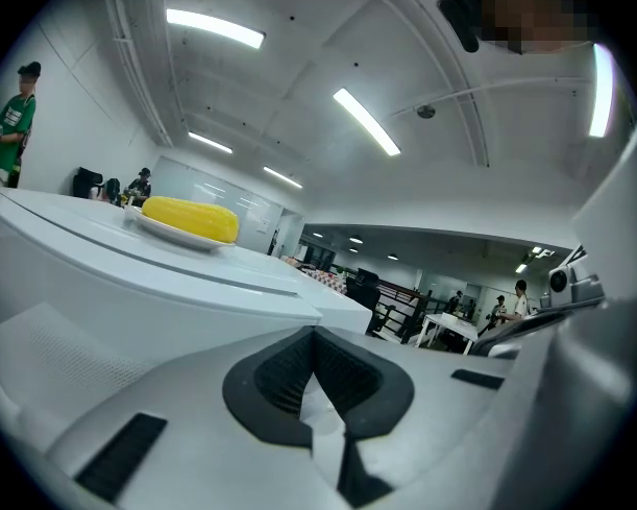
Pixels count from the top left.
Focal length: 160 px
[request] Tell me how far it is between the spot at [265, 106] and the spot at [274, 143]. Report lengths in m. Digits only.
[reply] 1.28
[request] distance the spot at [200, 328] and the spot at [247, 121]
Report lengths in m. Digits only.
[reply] 4.84
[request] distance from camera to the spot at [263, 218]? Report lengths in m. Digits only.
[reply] 4.69
